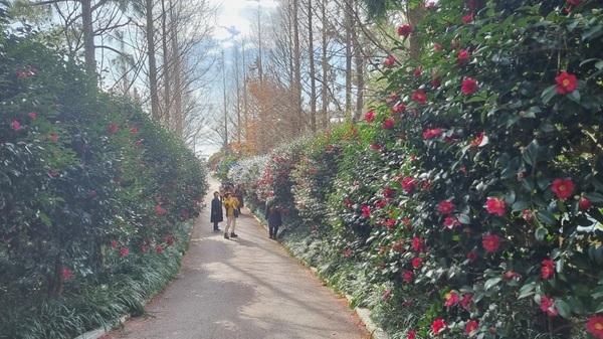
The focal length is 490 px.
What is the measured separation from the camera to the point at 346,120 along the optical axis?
11.6m

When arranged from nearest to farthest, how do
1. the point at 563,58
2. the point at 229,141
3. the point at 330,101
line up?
the point at 563,58, the point at 330,101, the point at 229,141

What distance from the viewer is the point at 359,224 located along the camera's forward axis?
6988 millimetres

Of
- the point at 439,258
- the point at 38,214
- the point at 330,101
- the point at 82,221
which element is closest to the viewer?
the point at 439,258

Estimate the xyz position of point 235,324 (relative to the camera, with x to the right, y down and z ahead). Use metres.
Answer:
(-0.86, 2.03, 6.45)

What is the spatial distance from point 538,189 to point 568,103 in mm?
445

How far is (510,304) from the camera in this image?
301 cm

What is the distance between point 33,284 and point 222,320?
2392mm

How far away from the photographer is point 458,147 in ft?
9.41

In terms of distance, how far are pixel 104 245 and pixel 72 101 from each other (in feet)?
6.60

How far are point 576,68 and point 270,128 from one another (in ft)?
84.4

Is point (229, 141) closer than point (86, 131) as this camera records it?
No

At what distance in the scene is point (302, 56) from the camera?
18.7 metres

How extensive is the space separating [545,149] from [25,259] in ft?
17.3

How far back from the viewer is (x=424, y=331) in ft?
12.7

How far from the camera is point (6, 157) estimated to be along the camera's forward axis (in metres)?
4.02

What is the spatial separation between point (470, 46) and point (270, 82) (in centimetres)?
2616

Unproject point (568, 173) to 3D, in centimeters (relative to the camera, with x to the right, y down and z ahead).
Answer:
(129, 2, 238)

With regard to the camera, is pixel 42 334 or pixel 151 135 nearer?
pixel 42 334

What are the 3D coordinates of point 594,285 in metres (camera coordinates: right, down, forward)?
(1.40, 0.55, 2.35)

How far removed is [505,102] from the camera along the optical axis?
253cm

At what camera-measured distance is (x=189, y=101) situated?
1153 inches

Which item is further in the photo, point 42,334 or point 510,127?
point 42,334
